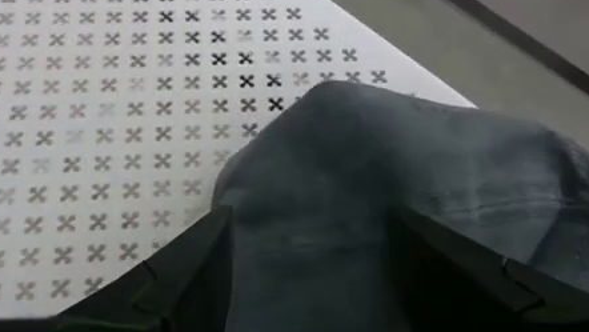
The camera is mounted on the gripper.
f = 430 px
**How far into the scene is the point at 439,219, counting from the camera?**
114 mm.

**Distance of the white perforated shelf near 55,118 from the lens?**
169 mm.

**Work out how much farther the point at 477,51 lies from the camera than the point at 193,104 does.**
1009 mm.

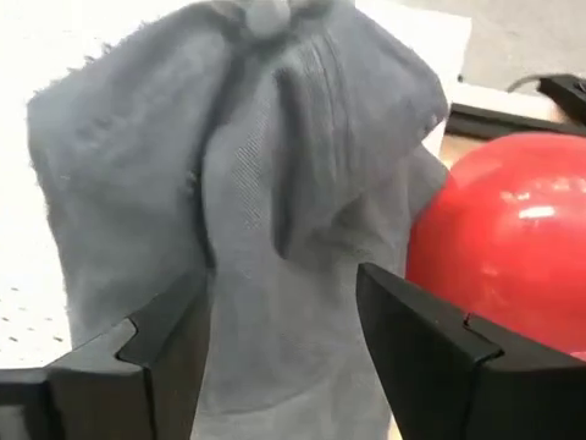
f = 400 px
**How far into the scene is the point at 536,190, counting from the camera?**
149 mm.

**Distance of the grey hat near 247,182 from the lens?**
105 mm.

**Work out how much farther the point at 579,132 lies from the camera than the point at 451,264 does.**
154 mm.

